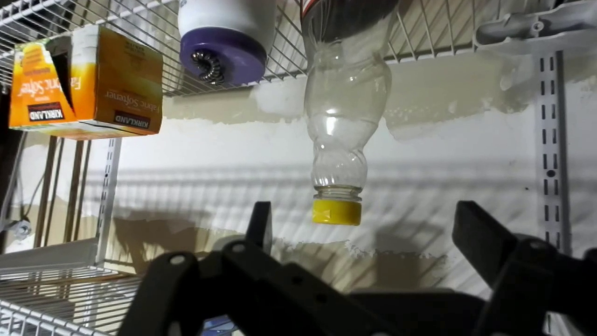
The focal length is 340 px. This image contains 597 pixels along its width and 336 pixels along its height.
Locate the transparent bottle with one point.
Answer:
(347, 109)

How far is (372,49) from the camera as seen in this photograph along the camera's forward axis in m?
0.27

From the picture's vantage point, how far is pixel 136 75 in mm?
488

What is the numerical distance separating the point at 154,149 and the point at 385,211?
21.55 inches

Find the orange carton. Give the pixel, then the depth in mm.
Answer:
[131, 81], 478 mm

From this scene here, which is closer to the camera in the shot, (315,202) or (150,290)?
(150,290)

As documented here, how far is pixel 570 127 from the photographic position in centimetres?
42.4

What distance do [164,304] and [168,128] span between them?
747 millimetres

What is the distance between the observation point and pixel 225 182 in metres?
0.67

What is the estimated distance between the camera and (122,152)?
0.84 m

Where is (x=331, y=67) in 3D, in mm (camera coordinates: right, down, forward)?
(24, -79, 263)

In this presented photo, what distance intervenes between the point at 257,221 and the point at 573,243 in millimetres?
439

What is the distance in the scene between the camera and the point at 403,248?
49.2 cm

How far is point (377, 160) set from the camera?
536 millimetres

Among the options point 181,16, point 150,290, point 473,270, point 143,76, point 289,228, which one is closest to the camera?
point 150,290

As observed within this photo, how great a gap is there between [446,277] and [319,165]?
1.026 feet

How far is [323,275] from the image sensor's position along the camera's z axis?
0.54m

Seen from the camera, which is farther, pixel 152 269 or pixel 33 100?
pixel 33 100

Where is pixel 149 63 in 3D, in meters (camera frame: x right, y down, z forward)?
(-0.225, -0.159, 0.508)
